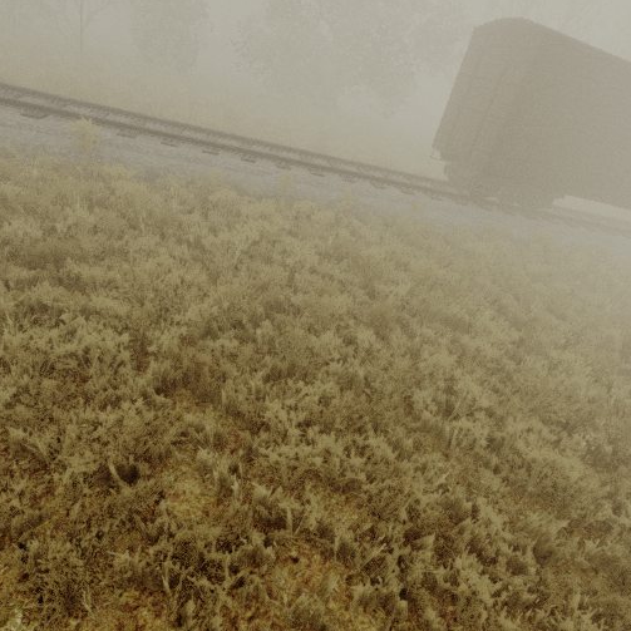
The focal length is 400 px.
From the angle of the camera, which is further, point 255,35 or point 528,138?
point 255,35

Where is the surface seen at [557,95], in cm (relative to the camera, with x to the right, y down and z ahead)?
(674, -608, 1089)

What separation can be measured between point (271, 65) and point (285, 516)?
1109 inches

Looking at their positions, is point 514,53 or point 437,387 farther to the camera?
point 514,53

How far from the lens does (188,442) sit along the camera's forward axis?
411cm

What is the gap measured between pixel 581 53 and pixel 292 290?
10.5m

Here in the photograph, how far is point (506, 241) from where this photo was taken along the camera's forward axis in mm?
11513

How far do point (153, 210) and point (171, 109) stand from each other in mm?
10039

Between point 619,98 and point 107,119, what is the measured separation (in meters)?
14.1

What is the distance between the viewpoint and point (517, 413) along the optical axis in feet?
16.7

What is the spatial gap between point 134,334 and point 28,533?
225cm

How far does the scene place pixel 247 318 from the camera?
571 cm

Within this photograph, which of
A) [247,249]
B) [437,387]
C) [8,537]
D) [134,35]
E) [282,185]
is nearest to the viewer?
[8,537]

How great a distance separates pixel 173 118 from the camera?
14.1 metres

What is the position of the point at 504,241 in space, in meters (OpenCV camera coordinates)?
(5.50, -2.13, 11.41)

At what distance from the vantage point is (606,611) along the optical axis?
319cm

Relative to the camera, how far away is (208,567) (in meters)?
2.98

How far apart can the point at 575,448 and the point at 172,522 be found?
485cm

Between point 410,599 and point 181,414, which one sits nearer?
point 410,599

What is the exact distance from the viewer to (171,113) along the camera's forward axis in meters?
15.4

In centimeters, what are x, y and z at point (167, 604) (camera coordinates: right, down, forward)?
(-107, 209, 295)

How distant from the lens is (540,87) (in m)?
10.7

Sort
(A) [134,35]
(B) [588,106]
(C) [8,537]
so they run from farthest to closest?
(A) [134,35], (B) [588,106], (C) [8,537]
